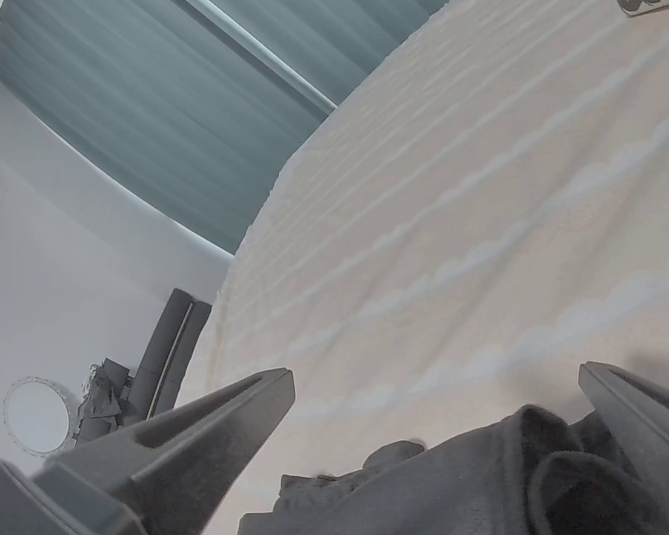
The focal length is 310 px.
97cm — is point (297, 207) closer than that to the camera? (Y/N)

Y

